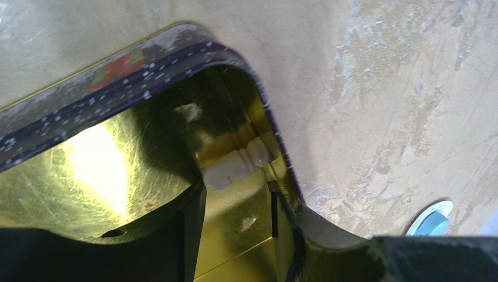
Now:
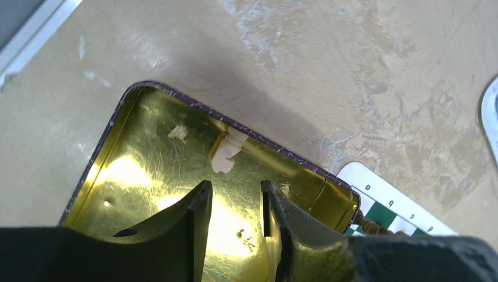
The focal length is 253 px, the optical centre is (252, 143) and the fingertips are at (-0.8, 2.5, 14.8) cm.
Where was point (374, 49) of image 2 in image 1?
[408, 136]
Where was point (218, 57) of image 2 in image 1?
[301, 49]
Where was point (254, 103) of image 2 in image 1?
[293, 123]
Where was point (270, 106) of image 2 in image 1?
[303, 134]
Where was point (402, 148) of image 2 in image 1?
[357, 222]
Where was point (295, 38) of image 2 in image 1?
[373, 85]
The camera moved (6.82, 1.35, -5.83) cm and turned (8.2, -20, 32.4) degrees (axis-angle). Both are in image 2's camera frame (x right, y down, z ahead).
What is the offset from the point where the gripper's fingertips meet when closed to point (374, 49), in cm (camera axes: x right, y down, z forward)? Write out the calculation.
Same point in image 1: (408, 136)
Lens distortion: small
With the camera's turn undone = (408, 136) rotated by (-8.2, 20, -32.4) degrees = (528, 36)
Parallax in x = 528 − 374 = 154 px
Pixels from centre = 528 − 252 = 276 px
Depth = (focal length × move right − pixels from centre × move ahead) / parallax = (253 × 6.82 − 276 × (-5.83)) / 154 = (1725.46 − (-1609.08)) / 154 = 3334.54 / 154 = 21.7 cm
Right of the camera = (x − centre x) × depth / focal length = (374 − 252) × 21.7 / 253 = 10.5 cm
Down from the camera = (y − centre y) × depth / focal length = (49 − 143) × 21.7 / 253 = -8.1 cm
From the fingertips = (right, down, depth) − fingertips = (10.5, -8.1, 21.7) − (-0.8, 2.5, 14.8) = (11.3, -10.6, 6.9) cm
Between the fingers? no
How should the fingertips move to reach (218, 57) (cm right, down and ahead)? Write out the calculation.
Same point in image 1: (301, 49)
Lens distortion: small
With the camera's turn undone = (301, 49) rotated by (-8.2, 20, -32.4) degrees = (339, 43)
Parallax in x = 339 − 218 = 121 px
Pixels from centre = 339 − 252 = 87 px
Depth = (focal length × move right − pixels from centre × move ahead) / parallax = (253 × 6.82 − 87 × (-5.83)) / 121 = (1725.46 − (-507.21)) / 121 = 2232.67 / 121 = 18.5 cm
Right of the camera = (x − centre x) × depth / focal length = (218 − 252) × 18.5 / 253 = -2.5 cm
Down from the camera = (y − centre y) × depth / focal length = (57 − 143) × 18.5 / 253 = -6.3 cm
From the fingertips = (right, down, depth) − fingertips = (-2.5, -6.3, 18.5) − (-0.8, 2.5, 14.8) = (-1.7, -8.8, 3.7) cm
Between the fingers? no
